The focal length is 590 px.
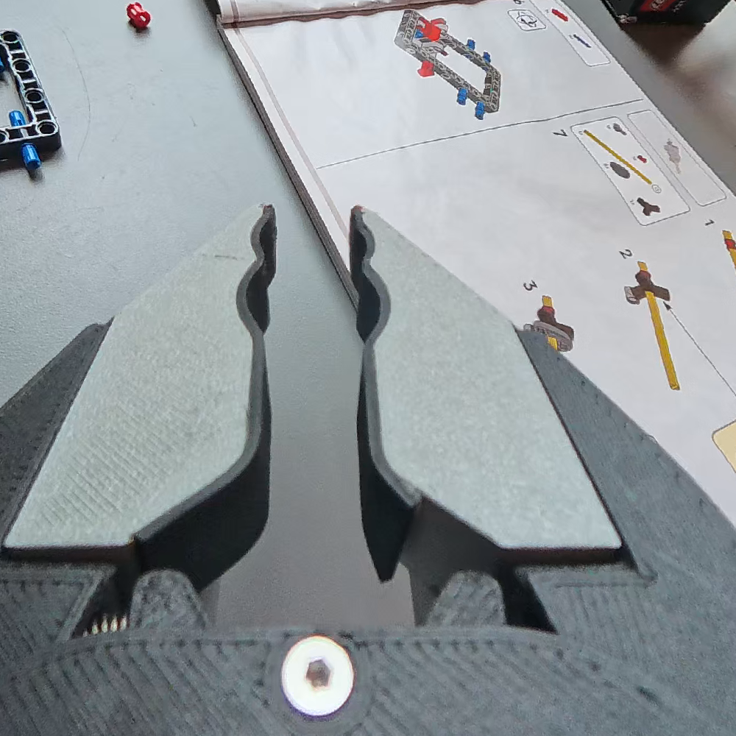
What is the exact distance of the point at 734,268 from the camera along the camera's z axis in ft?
0.847

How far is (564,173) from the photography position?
25.2cm

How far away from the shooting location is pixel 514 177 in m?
0.243

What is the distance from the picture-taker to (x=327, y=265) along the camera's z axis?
0.208 meters

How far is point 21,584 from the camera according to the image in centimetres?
6.2

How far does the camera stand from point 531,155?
0.250 m
